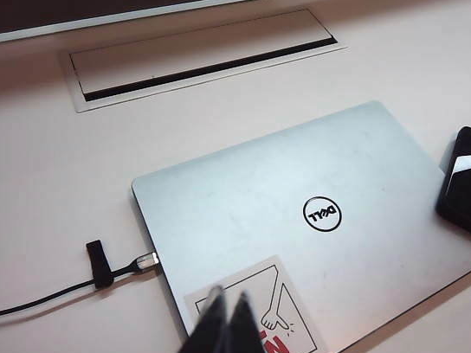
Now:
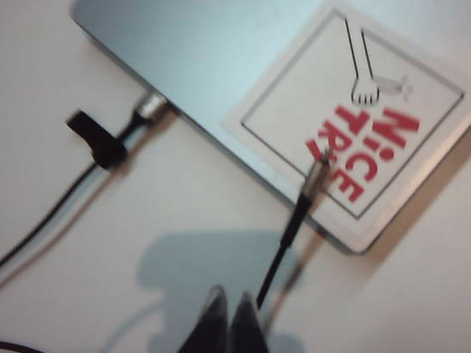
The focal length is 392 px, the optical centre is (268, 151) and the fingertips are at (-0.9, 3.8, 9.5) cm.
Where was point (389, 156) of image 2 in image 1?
out of view
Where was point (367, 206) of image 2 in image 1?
out of view
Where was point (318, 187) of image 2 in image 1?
out of view
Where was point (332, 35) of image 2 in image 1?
[266, 278]
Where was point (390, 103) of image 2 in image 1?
[279, 333]
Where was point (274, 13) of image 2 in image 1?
[243, 248]
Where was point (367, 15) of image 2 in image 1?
[289, 276]
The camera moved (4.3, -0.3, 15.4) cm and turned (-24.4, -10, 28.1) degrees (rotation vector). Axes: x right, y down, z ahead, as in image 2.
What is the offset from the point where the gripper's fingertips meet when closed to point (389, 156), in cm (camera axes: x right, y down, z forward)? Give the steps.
Match in image 1: out of view, so can't triangulate
Depth ≈ 18.2 cm
Right of the camera = (x − centre x) × depth ÷ focal length = (389 − 268) × 18.2 ÷ 392 = 5.6 cm
Down from the camera = (y − centre y) × depth ÷ focal length = (156 − 151) × 18.2 ÷ 392 = 0.2 cm
From the fingertips = (right, down, depth) − fingertips = (5.6, 0.2, 18.2) − (-0.9, 3.8, 9.5) = (6.5, -3.6, 8.7) cm
Between the fingers? no
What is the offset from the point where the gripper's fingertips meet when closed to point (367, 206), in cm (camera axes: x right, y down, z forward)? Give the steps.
Match in image 1: out of view, so can't triangulate
Depth ≈ 18.0 cm
Right of the camera = (x − centre x) × depth ÷ focal length = (367 − 268) × 18.0 ÷ 392 = 4.5 cm
Down from the camera = (y − centre y) × depth ÷ focal length = (206 − 151) × 18.0 ÷ 392 = 2.5 cm
From the fingertips = (right, down, depth) − fingertips = (4.5, 2.5, 18.0) − (-0.9, 3.8, 9.5) = (5.4, -1.3, 8.5) cm
Between the fingers? no
